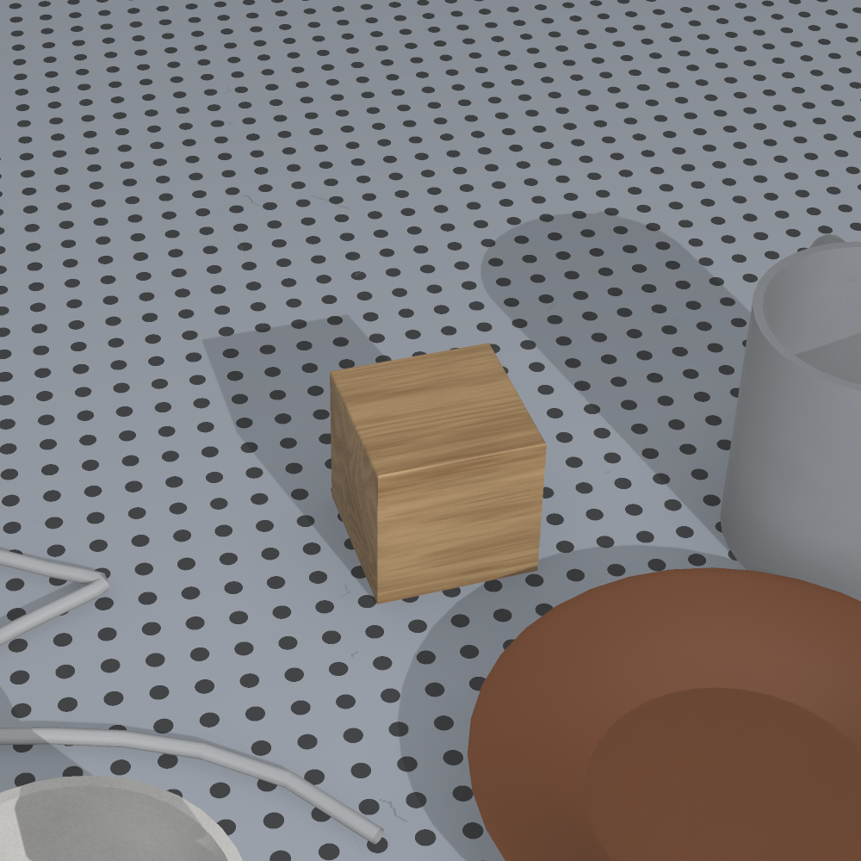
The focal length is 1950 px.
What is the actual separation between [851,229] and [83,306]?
0.984 feet

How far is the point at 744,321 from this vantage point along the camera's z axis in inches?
28.43

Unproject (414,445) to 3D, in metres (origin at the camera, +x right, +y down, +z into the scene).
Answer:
(-0.005, 0.004, 0.582)

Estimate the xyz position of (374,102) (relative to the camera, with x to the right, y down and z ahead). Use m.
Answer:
(-0.024, -0.141, 0.840)

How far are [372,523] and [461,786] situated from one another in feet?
0.285

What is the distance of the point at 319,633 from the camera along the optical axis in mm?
594

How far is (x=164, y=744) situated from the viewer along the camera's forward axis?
21.77 inches

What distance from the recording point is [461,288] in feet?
2.412

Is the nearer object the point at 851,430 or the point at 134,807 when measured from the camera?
the point at 134,807

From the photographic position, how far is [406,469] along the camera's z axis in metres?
0.573

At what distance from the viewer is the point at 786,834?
533 mm

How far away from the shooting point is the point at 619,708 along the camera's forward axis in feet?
1.857

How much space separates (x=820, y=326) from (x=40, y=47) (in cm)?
41.0

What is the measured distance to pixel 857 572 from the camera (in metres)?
0.595

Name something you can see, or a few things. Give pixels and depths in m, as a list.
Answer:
- mug [801, 423]: 0.570 m

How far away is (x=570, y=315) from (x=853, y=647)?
0.198 m

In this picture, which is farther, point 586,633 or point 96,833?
point 586,633

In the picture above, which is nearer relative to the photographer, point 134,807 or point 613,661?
point 134,807
